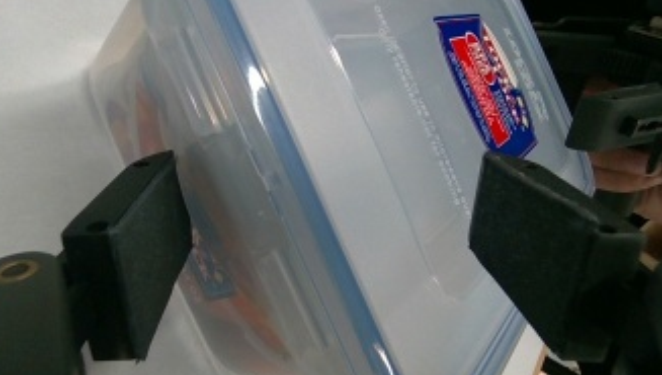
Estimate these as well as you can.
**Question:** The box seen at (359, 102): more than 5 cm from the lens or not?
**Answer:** yes

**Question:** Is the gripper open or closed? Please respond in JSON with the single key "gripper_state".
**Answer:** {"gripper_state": "open"}

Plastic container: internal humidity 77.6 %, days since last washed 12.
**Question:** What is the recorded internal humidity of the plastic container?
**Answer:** 77.6 %

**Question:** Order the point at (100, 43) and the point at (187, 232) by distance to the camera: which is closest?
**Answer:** the point at (187, 232)

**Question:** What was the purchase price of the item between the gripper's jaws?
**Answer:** Cannot be determined from the photo.

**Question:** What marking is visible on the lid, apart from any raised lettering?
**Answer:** The lid bears a blue and red label with white lettering.

